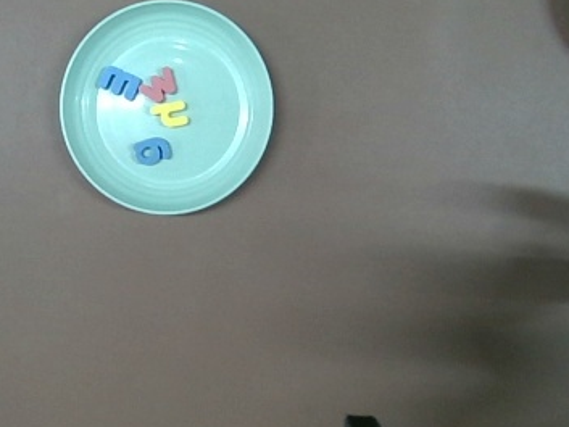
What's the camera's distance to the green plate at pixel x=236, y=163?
It's 23.4 inches away.
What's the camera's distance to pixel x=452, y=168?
It's 25.1 inches away.
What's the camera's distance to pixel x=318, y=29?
It's 23.9 inches away.
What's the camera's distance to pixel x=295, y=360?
It's 25.1 inches away.
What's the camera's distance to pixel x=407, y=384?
It's 25.7 inches away.
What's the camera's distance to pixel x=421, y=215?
It's 25.1 inches away.
